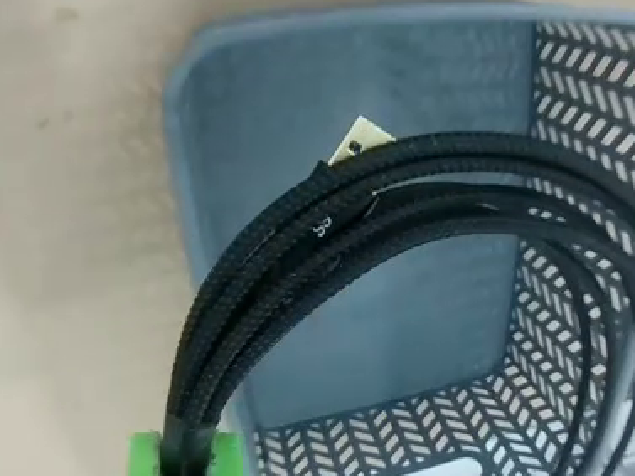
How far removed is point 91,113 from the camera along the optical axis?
0.972ft

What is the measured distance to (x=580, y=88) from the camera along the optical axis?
1.018ft

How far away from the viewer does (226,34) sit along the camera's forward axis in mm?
189

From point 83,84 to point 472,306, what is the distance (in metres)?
0.29

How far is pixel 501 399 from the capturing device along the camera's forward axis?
43.1 cm

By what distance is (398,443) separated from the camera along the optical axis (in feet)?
1.32

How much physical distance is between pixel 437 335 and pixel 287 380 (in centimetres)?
11.2

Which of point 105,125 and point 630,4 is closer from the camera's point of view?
point 105,125

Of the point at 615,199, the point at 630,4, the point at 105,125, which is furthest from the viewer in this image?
the point at 630,4

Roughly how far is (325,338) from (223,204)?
0.406ft

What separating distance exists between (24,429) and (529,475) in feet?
1.13

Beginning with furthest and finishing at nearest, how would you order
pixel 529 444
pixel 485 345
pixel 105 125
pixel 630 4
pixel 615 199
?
1. pixel 485 345
2. pixel 529 444
3. pixel 630 4
4. pixel 105 125
5. pixel 615 199

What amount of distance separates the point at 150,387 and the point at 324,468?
0.13 m

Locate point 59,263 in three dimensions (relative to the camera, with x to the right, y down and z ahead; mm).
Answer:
(-147, 11, 327)

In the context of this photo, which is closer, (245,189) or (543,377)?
(245,189)

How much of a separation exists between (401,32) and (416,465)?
27.4cm

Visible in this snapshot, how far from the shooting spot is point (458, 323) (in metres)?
0.43

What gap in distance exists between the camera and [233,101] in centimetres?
31.8

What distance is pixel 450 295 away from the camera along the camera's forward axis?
1.360ft

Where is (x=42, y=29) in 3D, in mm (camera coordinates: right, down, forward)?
(-137, -106, 272)

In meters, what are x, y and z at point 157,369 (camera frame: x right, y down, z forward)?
(-0.103, 0.082, 0.375)

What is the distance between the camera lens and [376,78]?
1.084 ft
